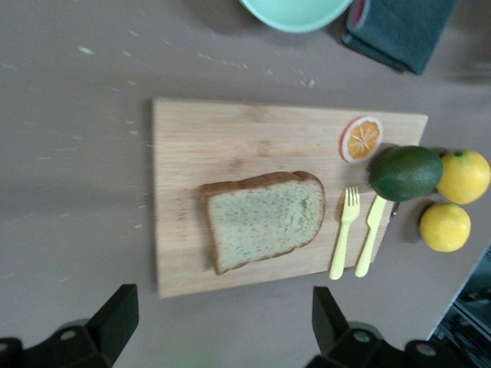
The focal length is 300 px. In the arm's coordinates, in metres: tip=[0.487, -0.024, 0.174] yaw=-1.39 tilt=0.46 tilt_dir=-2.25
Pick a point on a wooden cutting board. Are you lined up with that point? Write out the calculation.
Wooden cutting board: at (207, 142)
Spot straight below the gripper: (185, 177)
Error right in the picture ≈ 0.025 m
Error up in the picture ≈ 0.035 m
Picture right, in the arm's axes = (cos(yaw), sin(yaw)) = (cos(-1.39), sin(-1.39)) = (0.180, -0.984)
Picture up, in the arm's axes = (-sin(yaw), cos(yaw)) = (0.984, 0.180)
Move = error right · picture right + error up · picture up = 0.025 · (0.180, -0.984) + 0.035 · (0.984, 0.180) = (0.039, -0.018) m
New position = tip + move = (0.487, -0.024) + (0.039, -0.018) = (0.526, -0.042) m
Length of the move = √(0.039² + (-0.018)²) = 0.043 m
Lined up (within 0.02 m)? 0.043 ≥ 0.02, so no
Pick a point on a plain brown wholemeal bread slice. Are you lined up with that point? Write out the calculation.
Plain brown wholemeal bread slice: at (263, 216)
Spot straight below the gripper: (185, 177)
Error right in the picture ≈ 0.080 m
Error up in the picture ≈ -0.056 m
Picture right, in the arm's axes = (cos(yaw), sin(yaw)) = (cos(-1.39), sin(-1.39)) = (0.180, -0.984)
Picture up, in the arm's axes = (-sin(yaw), cos(yaw)) = (0.984, 0.180)
Move = error right · picture right + error up · picture up = 0.080 · (0.180, -0.984) + (-0.056) · (0.984, 0.180) = (-0.041, -0.089) m
New position = tip + move = (0.487, -0.024) + (-0.041, -0.089) = (0.446, -0.113) m
Length of the move = √((-0.041)² + (-0.089)²) = 0.098 m
Lined up (within 0.02 m)? 0.098 ≥ 0.02, so no
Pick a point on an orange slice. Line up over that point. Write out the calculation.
Orange slice: at (362, 137)
Spot straight below the gripper: (185, 177)
Error right in the picture ≈ 0.207 m
Error up in the picture ≈ 0.020 m
Picture right, in the arm's axes = (cos(yaw), sin(yaw)) = (cos(-1.39), sin(-1.39)) = (0.180, -0.984)
Picture up, in the arm's axes = (-sin(yaw), cos(yaw)) = (0.984, 0.180)
Move = error right · picture right + error up · picture up = 0.207 · (0.180, -0.984) + 0.020 · (0.984, 0.180) = (0.057, -0.200) m
New position = tip + move = (0.487, -0.024) + (0.057, -0.200) = (0.544, -0.224) m
Length of the move = √(0.057² + (-0.200)²) = 0.208 m
Lined up before the move (within 0.02 m)? 0.208 ≥ 0.02, so no
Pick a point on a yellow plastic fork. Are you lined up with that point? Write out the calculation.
Yellow plastic fork: at (351, 195)
Spot straight below the gripper: (185, 177)
Error right in the picture ≈ 0.206 m
Error up in the picture ≈ -0.057 m
Picture right, in the arm's axes = (cos(yaw), sin(yaw)) = (cos(-1.39), sin(-1.39)) = (0.180, -0.984)
Picture up, in the arm's axes = (-sin(yaw), cos(yaw)) = (0.984, 0.180)
Move = error right · picture right + error up · picture up = 0.206 · (0.180, -0.984) + (-0.057) · (0.984, 0.180) = (-0.019, -0.213) m
New position = tip + move = (0.487, -0.024) + (-0.019, -0.213) = (0.468, -0.237) m
Length of the move = √((-0.019)² + (-0.213)²) = 0.214 m
Lined up (within 0.02 m)? 0.214 ≥ 0.02, so no
